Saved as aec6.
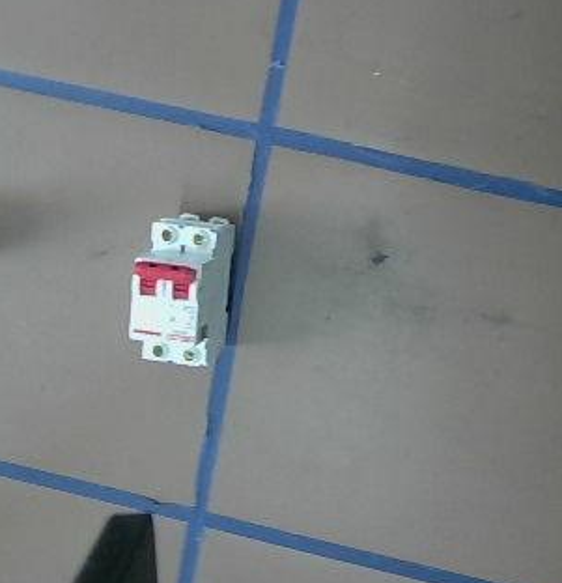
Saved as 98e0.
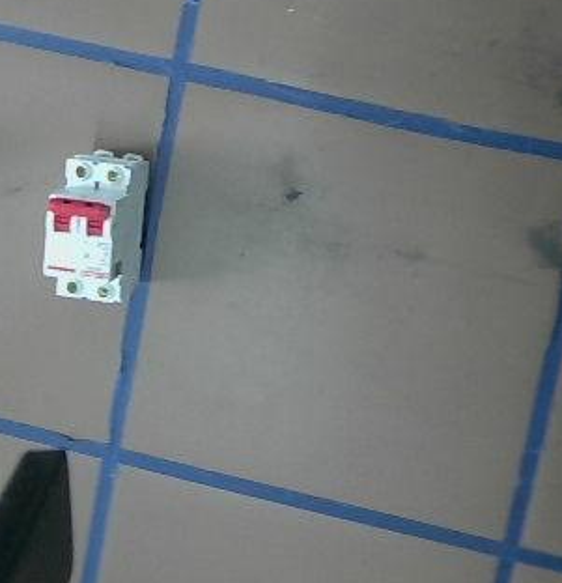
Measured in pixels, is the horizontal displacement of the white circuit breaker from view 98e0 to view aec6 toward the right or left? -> Right.
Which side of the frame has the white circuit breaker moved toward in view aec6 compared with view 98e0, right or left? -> Right.
